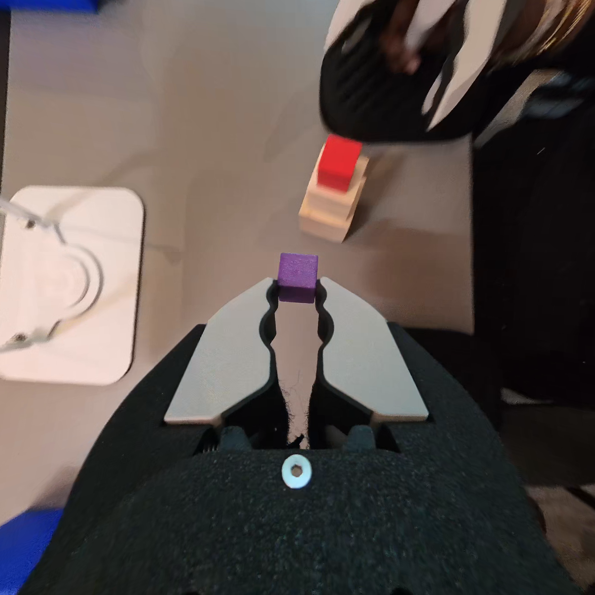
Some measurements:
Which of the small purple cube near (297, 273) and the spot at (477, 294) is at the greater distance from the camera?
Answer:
Looks like the spot at (477, 294).
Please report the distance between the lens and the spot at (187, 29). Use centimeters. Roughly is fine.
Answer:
31cm.
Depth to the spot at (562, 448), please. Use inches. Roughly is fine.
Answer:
Depth: 12in.
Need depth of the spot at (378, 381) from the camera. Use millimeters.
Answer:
Looks like 72mm.
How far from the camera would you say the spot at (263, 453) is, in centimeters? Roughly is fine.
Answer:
About 5cm.
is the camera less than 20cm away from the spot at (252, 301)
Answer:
Yes
